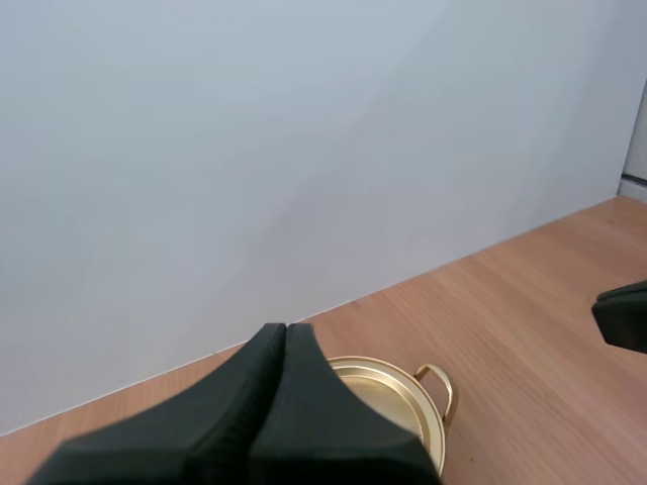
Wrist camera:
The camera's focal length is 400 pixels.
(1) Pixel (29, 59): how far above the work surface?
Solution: Approx. 0.391 metres.
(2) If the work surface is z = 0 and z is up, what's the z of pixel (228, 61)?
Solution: Approx. 0.356 metres.
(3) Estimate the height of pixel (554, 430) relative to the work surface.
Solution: Approx. 0.000 metres.
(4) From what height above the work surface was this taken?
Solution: Approx. 0.403 metres.
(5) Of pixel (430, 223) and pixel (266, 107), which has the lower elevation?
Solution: Pixel (430, 223).
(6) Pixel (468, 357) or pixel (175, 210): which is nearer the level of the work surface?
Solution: Pixel (468, 357).
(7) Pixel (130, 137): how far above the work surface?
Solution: Approx. 0.310 metres.
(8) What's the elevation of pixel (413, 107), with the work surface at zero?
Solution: Approx. 0.263 metres.
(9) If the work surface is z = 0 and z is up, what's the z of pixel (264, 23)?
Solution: Approx. 0.382 metres.
